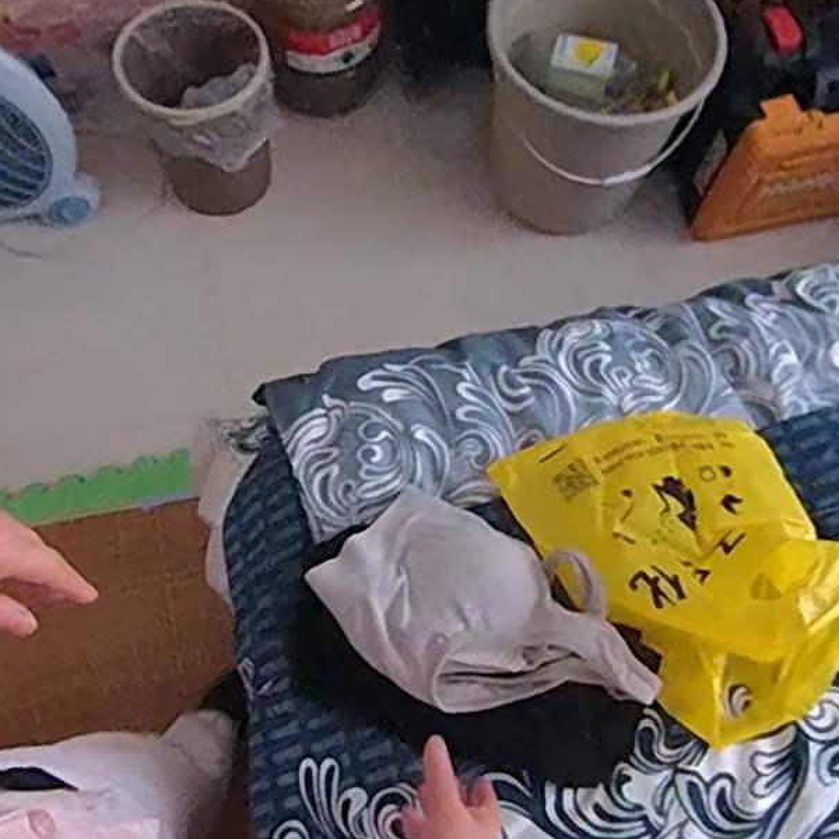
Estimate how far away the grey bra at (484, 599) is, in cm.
65.1
